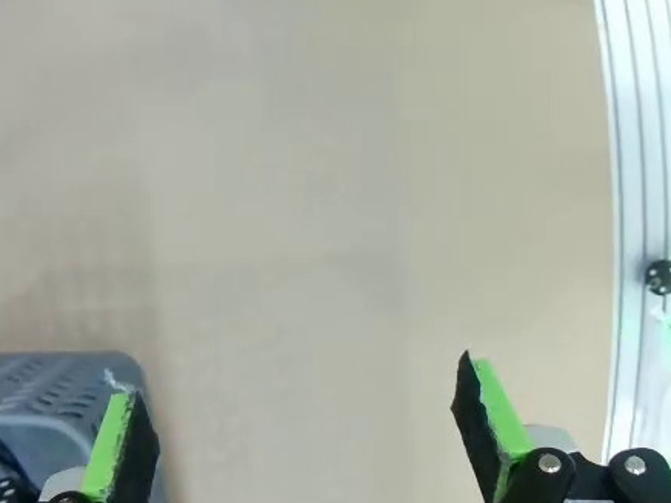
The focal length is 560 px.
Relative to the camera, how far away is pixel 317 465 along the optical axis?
0.344 m

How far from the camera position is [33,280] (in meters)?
0.309

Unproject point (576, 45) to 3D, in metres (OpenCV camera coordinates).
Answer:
(0.161, -0.136, 0.330)

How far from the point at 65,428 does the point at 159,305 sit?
130 mm

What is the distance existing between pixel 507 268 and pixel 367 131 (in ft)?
0.403

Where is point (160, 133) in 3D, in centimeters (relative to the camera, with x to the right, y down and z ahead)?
(-10.1, -6.9, 30.8)

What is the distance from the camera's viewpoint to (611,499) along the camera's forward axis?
9.2 centimetres

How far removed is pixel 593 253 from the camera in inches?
13.74

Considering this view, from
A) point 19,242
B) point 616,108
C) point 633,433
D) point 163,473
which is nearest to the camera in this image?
point 19,242

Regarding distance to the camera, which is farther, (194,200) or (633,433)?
(633,433)

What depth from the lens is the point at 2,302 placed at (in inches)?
12.11

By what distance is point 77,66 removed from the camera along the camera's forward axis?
0.973 feet

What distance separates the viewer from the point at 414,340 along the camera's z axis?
341 mm

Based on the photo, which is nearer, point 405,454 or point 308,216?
point 308,216

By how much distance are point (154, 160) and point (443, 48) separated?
0.609 feet

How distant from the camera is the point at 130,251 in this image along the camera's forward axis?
31.4 cm

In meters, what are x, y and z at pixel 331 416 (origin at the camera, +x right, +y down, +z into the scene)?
(-0.002, 0.103, 0.341)

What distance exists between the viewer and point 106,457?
0.353 feet

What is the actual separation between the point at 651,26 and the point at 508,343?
387 millimetres

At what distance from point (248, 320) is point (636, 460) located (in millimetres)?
257

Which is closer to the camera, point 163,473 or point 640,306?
point 163,473

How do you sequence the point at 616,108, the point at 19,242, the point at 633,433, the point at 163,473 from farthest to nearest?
the point at 633,433
the point at 616,108
the point at 163,473
the point at 19,242

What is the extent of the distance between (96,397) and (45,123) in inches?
6.58
